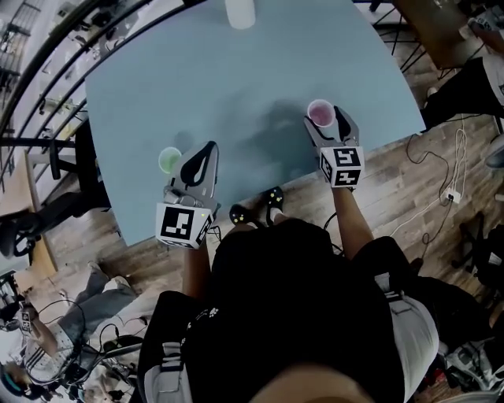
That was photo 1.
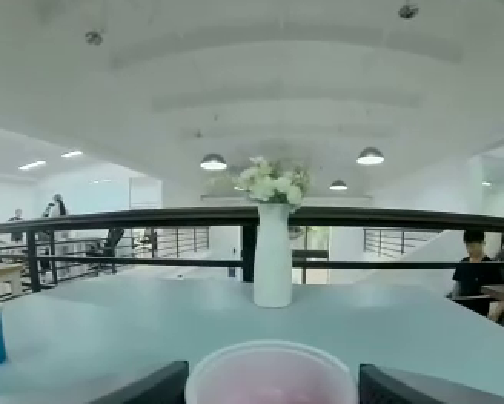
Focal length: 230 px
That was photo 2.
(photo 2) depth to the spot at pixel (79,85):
313 cm
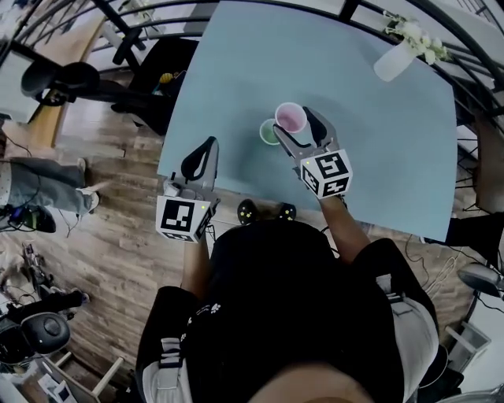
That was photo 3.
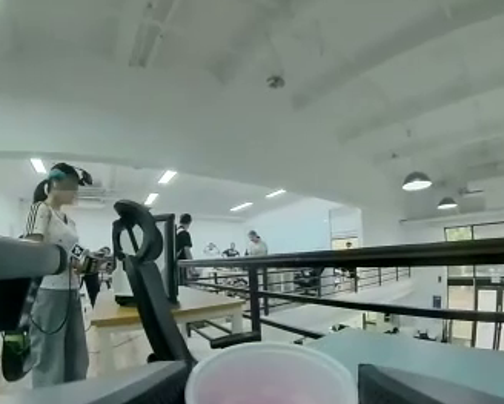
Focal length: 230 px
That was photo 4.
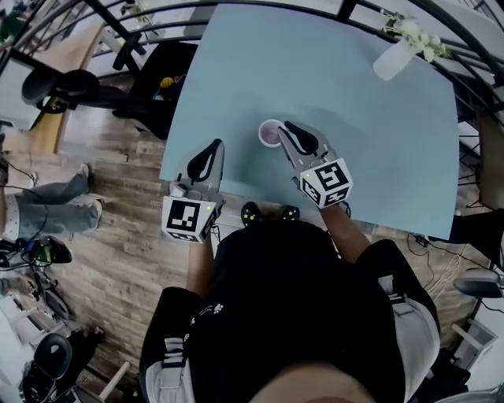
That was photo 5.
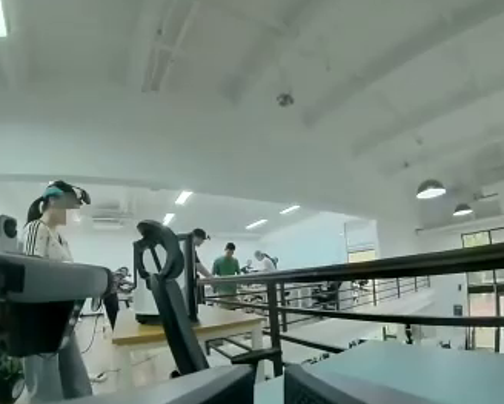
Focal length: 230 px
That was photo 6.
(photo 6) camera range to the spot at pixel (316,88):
339 cm
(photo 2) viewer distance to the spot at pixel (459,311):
40 cm
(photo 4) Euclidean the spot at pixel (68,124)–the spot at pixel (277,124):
303 cm
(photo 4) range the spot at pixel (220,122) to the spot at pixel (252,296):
279 cm
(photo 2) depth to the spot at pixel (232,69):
389 cm
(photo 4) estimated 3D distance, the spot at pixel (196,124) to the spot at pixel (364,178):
419 cm
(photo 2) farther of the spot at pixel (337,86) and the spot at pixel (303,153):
the spot at pixel (303,153)
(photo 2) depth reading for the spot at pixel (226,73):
398 cm
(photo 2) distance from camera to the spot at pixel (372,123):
481 cm
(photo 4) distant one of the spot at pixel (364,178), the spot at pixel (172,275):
the spot at pixel (364,178)
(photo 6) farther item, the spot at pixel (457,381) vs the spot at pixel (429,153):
the spot at pixel (429,153)
